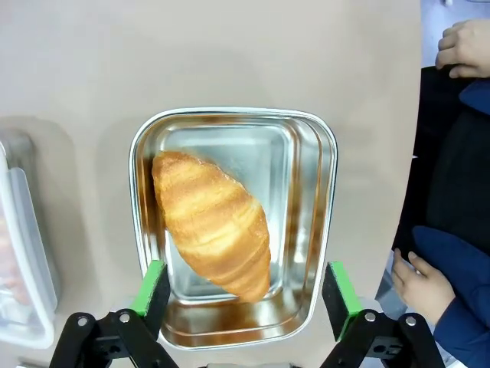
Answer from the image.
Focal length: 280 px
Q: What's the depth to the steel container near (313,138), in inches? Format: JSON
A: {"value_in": 7.2}
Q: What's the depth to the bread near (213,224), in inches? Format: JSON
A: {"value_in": 6.9}
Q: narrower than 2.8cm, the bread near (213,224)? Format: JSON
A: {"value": false}
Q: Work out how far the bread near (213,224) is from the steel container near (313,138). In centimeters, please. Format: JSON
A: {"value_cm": 8.8}
